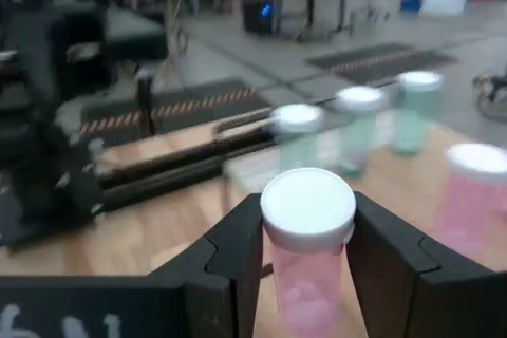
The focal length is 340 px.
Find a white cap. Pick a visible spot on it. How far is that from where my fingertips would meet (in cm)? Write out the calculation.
Where the fingertips would meet: at (301, 207), depth ≈ 10.9 cm
White cap: at (307, 202), depth ≈ 9.3 cm
Forward = object depth - fingertip depth = 9.3 - 10.9 = -1.6 cm
Right of the fingertips ≈ 0.0 cm
Down from the fingertips ≈ -0.4 cm
Straight-line distance = √(forward² + right² + down²) = √((-1.6)² + 0.0² + (-0.4)²) = 1.6 cm
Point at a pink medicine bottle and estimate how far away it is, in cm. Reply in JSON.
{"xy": [486, 168], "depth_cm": 15.2}
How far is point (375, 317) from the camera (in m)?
0.08
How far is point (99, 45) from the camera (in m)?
0.25
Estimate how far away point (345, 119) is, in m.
0.23
